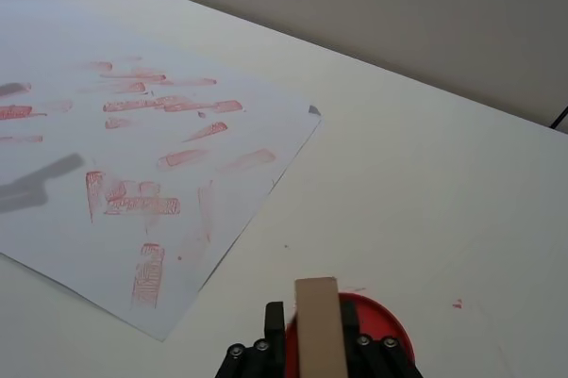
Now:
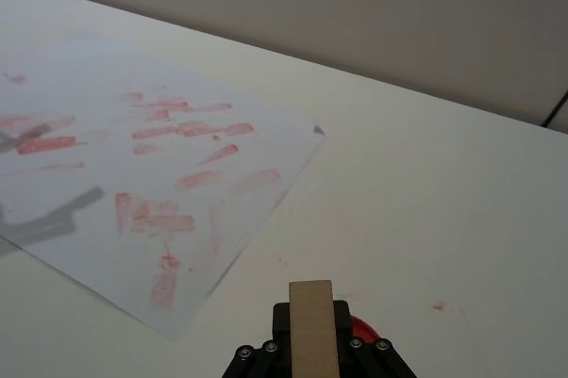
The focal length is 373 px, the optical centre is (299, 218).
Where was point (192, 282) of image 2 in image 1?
[180, 273]
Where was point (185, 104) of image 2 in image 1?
[163, 77]
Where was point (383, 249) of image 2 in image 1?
[392, 236]
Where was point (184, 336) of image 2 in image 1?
[174, 336]
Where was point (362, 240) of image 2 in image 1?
[369, 227]
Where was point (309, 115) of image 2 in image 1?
[303, 95]
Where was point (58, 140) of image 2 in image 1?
[11, 110]
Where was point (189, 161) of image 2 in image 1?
[171, 138]
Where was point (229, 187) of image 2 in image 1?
[219, 167]
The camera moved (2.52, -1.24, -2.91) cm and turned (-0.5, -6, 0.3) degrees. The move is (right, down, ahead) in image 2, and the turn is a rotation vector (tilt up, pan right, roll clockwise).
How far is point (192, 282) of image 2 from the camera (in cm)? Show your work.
Same point in image 1: (180, 273)
Lens distortion: small
Without the rotation = (180, 273) rotated by (0.5, 6, -0.3) degrees = (222, 269)
Shift in x = 222 - 192 = 30 px
Pixels from centre = 222 - 299 = -77 px
Depth = (focal length * move right - pixels from centre * move ahead) / shift = (373 * 2.52 - (-77) * (-2.91)) / 30 = (939.96 - 224.07) / 30 = 715.89 / 30 = 23.9 cm
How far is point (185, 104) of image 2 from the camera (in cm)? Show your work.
Same point in image 1: (163, 77)
Lens distortion: small
Without the rotation = (163, 77) rotated by (0.5, 6, -0.3) degrees = (205, 78)
Shift in y = 78 - 104 = -26 px
Pixels from centre = 78 - 218 = -140 px
Depth = (focal length * move down - pixels from centre * move ahead) / shift = (373 * (-1.24) - (-140) * (-2.91)) / (-26) = (-462.52 - 407.4) / (-26) = -869.92 / (-26) = 33.5 cm
